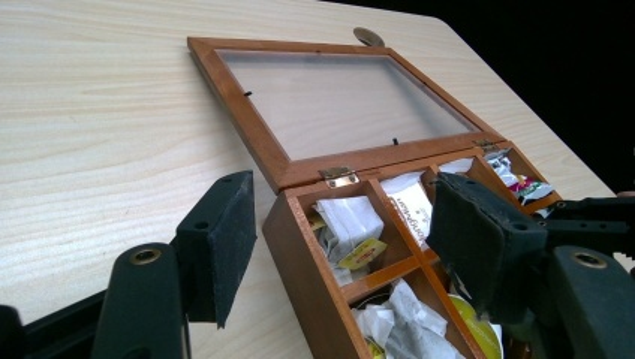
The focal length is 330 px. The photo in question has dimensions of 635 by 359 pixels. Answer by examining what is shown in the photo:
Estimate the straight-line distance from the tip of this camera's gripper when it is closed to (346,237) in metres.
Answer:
0.08

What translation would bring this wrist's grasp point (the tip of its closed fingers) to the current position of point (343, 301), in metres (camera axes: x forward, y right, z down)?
(0.047, 0.003, 0.053)

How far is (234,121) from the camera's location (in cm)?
23.0

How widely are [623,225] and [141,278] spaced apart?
0.900ft

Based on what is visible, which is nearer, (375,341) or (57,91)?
(375,341)

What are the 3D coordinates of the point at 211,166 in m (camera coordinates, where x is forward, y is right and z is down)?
(0.238, -0.077, -0.010)

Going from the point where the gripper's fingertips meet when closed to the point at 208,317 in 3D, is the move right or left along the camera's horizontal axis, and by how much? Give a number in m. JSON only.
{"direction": "left", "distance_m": 0.034}

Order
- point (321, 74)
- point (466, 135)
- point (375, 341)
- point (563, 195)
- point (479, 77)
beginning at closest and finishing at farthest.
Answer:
point (375, 341)
point (466, 135)
point (321, 74)
point (563, 195)
point (479, 77)

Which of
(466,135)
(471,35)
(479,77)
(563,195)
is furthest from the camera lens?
(471,35)

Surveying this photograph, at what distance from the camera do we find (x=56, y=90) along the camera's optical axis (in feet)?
0.74

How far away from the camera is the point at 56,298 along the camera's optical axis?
0.16 m

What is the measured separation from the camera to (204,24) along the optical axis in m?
0.34

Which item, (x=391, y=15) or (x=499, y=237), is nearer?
(x=499, y=237)

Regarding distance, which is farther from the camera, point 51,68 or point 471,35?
point 471,35

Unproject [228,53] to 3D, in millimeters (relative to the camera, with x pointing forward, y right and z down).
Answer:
(302, -83, -118)

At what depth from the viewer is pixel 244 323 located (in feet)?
0.61

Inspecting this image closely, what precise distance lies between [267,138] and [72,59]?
17.0 centimetres

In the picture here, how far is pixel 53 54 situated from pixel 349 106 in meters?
0.25

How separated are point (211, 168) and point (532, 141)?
0.45m

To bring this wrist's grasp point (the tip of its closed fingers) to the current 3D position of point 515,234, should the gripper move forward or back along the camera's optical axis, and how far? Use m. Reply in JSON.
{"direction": "back", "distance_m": 0.046}

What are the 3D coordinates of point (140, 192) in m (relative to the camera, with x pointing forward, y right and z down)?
(0.207, -0.114, 0.008)

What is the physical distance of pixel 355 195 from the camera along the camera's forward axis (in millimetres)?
219

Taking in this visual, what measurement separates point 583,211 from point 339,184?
0.579 feet

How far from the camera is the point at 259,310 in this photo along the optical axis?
19.3cm

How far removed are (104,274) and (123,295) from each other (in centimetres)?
14.7

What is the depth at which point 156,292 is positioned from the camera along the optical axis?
57mm

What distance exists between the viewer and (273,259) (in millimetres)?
214
